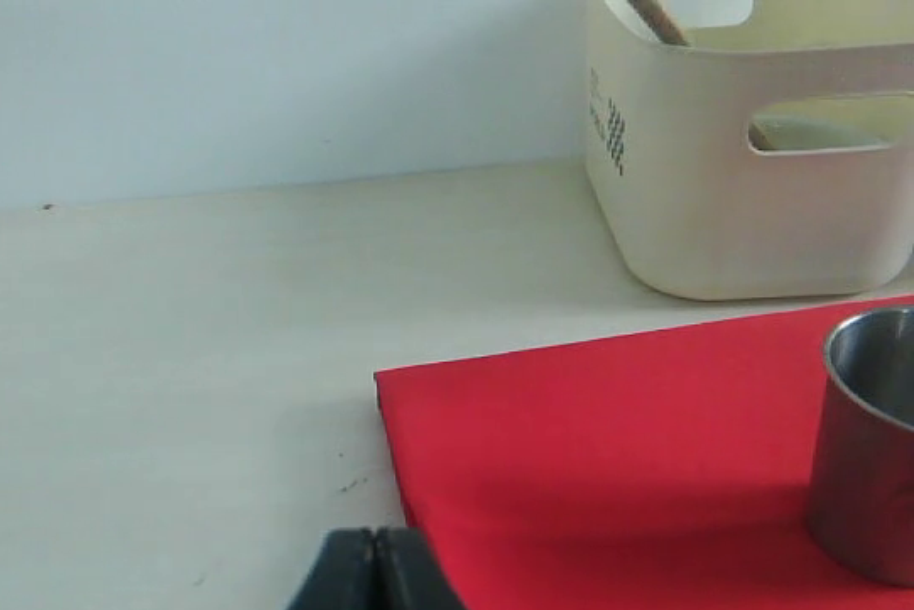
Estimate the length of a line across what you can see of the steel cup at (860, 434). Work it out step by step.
True size ≈ 9.3 cm
Edge pixels: (860, 315), (860, 573)
Size in pixels = 573 - 315 = 258 px
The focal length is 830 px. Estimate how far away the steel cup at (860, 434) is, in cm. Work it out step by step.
Depth = focal length × true size / size in pixels = 830 × 9.3 / 258 = 29.9 cm
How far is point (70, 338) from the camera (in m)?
0.51
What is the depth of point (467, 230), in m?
0.58
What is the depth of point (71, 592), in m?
0.34
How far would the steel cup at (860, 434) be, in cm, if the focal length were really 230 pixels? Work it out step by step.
Depth = focal length × true size / size in pixels = 230 × 9.3 / 258 = 8.3 cm
